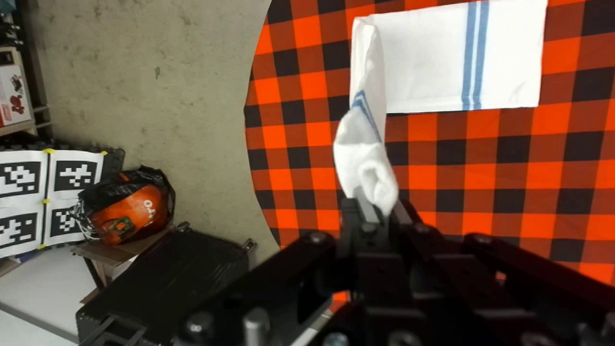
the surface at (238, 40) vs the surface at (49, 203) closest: The surface at (238, 40)
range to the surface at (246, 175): 1.62m
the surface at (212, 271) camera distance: 1.55m
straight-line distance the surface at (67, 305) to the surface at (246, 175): 1.16m
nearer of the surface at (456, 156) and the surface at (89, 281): The surface at (456, 156)
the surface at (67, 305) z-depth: 1.79m
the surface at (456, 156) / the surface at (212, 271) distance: 1.29m
